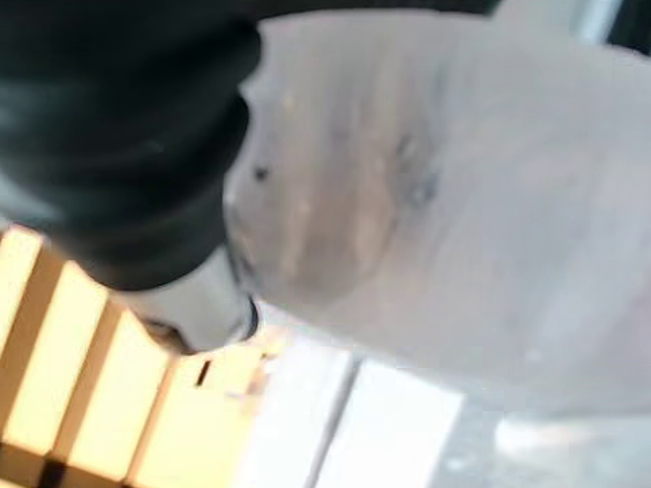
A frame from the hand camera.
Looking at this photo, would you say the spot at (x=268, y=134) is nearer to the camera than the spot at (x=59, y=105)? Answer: no
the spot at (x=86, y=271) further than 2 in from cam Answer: yes
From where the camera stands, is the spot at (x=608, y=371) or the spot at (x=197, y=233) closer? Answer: the spot at (x=197, y=233)
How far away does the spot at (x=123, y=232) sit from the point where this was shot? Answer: 3.0 in
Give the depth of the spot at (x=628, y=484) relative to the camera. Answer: 4.0 in
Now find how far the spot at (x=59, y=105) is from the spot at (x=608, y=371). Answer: 5.4 in
